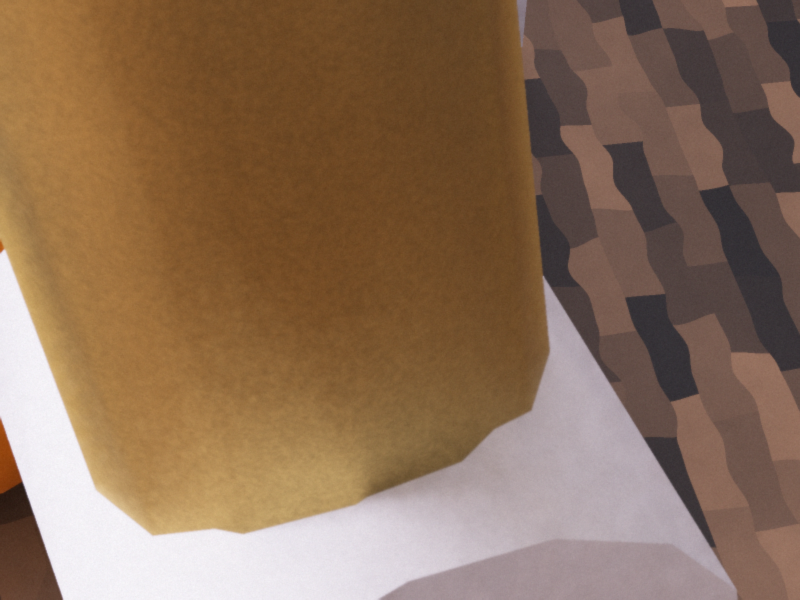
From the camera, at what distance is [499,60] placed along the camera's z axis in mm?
233

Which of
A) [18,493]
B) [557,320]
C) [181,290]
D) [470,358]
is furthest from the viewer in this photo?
[18,493]

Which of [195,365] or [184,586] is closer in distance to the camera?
[195,365]

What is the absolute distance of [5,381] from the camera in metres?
0.317

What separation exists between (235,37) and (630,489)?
97mm

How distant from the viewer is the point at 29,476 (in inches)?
12.16

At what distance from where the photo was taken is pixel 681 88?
604mm

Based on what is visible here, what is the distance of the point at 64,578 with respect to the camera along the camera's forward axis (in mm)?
296

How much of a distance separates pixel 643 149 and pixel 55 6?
1.304 feet

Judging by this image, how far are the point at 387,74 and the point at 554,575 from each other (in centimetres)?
7.7

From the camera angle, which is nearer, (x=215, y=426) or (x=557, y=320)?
(x=215, y=426)

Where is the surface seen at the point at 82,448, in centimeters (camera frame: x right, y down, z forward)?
(-4.2, 1.9, 27.6)

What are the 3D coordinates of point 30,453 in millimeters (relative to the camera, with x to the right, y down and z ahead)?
(-54, 22, 308)

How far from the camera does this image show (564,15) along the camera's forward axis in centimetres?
62.6

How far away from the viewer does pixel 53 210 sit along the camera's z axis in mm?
226

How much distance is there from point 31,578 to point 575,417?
0.228 meters

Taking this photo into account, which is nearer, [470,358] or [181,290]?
[181,290]

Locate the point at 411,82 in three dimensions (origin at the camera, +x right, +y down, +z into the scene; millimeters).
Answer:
(1, -22, 216)

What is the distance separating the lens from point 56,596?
471mm

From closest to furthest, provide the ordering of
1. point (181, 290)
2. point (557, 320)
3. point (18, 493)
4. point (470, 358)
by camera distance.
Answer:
point (181, 290)
point (470, 358)
point (557, 320)
point (18, 493)

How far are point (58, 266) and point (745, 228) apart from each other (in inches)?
13.96

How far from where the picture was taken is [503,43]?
235 mm

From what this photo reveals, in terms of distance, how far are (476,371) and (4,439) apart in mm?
222
